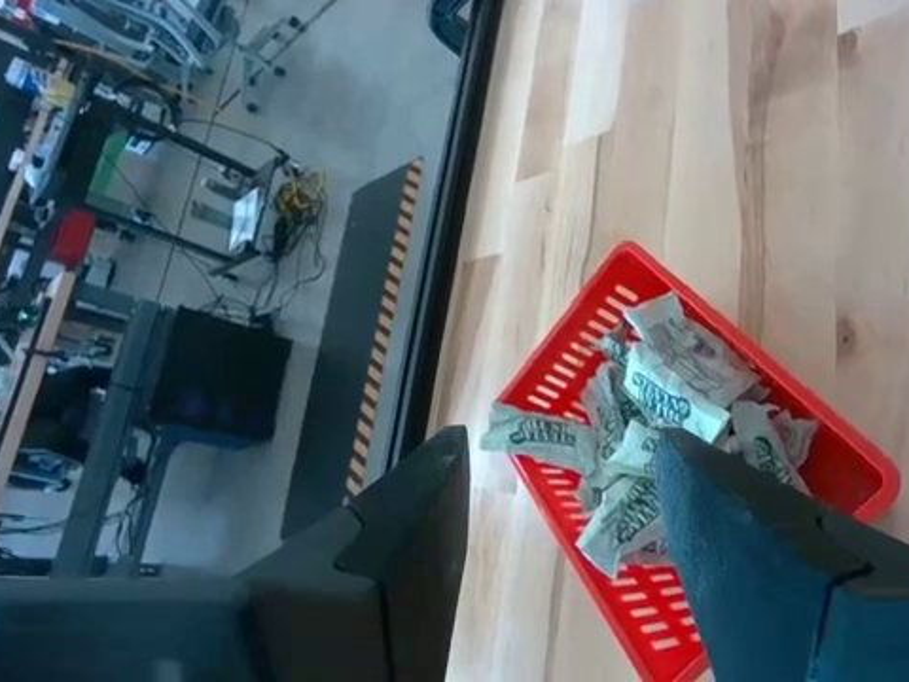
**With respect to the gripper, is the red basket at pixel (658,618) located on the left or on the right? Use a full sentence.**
With respect to the fingers, the red basket at pixel (658,618) is located on the right.

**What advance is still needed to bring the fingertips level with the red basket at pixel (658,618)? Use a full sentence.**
The approach depth from the fingertips to the red basket at pixel (658,618) is about 9.3 centimetres.

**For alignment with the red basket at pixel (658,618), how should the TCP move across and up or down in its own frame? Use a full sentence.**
In the gripper's frame, pointing the fingers straight at the red basket at pixel (658,618) calls for a shift of 4.8 centimetres to the right and 12.7 centimetres down.

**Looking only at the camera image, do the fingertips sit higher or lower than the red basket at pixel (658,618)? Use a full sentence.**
The fingertips are higher in the camera image.

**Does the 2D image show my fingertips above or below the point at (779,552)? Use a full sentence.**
In the 2D image, the fingertips are above the point at (779,552).

